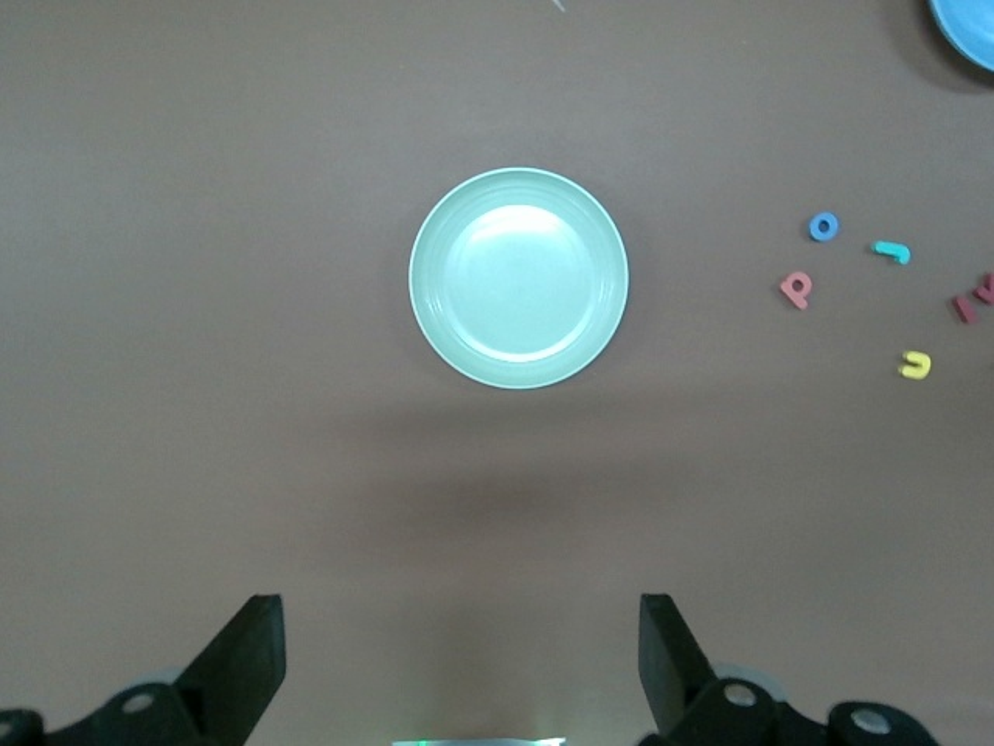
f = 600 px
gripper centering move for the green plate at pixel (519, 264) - 0.026 m to the right / 0.133 m up
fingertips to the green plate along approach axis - 0.407 m
